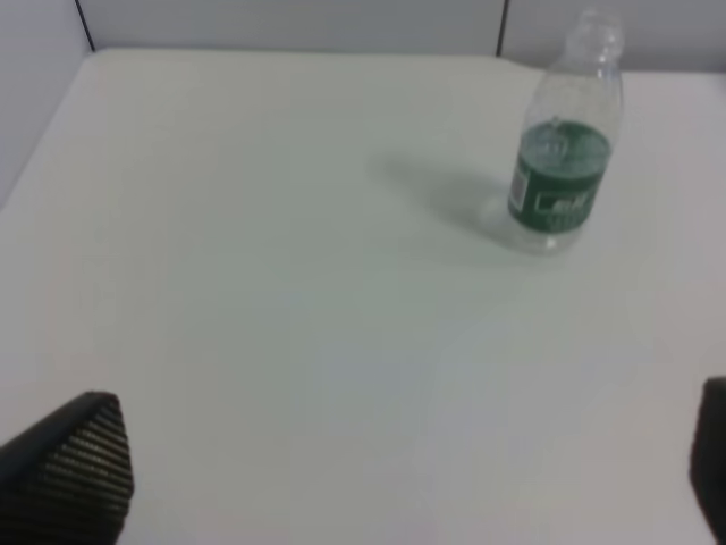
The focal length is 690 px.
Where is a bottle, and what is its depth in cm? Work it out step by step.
Pixel: (575, 108)
Opposite edges: (525, 118), (613, 147)
Size in pixels = √((613 - 525)² + (147 - 118)²) = 93 px
Physical size ≈ 5.6 cm
Distance from the camera = focal length · physical size / size in pixels = 690 · 5.6 / 93 = 41.5 cm
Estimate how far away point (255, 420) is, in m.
0.391
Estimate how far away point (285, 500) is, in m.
0.356
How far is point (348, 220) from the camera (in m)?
0.513
